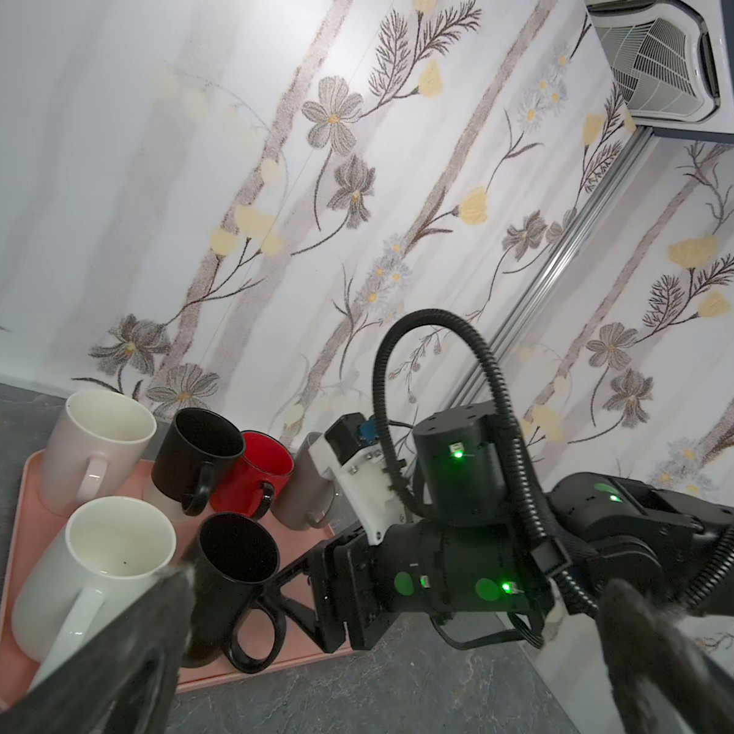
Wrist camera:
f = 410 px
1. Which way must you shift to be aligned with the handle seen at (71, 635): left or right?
Left
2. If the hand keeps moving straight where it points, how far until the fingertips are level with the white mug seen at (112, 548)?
18.7 cm
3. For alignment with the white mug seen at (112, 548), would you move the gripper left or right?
Left
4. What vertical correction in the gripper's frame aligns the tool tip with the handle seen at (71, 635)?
Down: 18.2 cm
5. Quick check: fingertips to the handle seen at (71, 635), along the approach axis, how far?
10.6 cm
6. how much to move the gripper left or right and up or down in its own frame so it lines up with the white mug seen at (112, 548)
Left: 23.7 cm / down: 20.2 cm
